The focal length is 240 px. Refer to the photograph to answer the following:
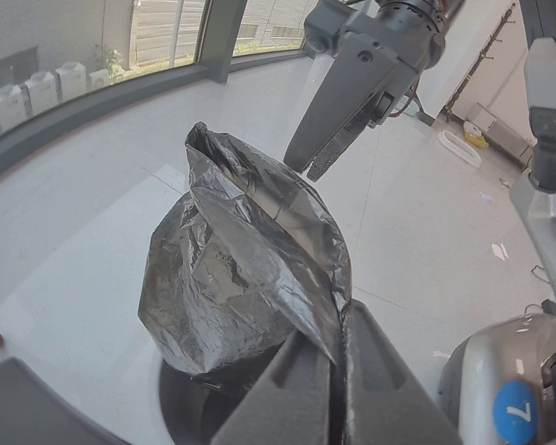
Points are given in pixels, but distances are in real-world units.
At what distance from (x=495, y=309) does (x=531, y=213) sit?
2.046 ft

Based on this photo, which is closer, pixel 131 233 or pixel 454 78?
pixel 131 233

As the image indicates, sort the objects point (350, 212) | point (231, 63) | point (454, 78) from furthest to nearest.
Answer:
point (454, 78) → point (231, 63) → point (350, 212)

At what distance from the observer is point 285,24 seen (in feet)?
4.694

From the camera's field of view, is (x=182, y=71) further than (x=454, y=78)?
No

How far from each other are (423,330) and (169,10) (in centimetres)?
139.6

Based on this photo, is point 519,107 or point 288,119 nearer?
point 288,119

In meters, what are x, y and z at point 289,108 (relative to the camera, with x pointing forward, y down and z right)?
(1.097, -0.566, 0.040)

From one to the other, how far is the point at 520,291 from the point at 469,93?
288.5cm

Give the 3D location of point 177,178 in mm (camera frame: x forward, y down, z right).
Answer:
(636, -112, -280)

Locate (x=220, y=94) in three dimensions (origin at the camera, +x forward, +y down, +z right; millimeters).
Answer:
(993, -572, -285)

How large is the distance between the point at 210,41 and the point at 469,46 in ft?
6.991

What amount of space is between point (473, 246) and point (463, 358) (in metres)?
0.776

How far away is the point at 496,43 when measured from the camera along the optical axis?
5.155ft

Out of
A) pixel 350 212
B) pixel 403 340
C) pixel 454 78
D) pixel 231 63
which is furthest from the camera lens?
pixel 454 78

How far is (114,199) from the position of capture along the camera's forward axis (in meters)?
0.538

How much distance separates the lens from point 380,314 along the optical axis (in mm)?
541

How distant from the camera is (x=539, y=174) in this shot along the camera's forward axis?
230 mm

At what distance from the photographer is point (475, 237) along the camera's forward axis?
0.863 meters

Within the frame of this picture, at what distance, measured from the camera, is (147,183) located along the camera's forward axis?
596mm

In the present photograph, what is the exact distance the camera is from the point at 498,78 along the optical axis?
5.984 ft

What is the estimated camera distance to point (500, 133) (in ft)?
7.300

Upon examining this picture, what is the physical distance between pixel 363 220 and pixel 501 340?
0.519 meters
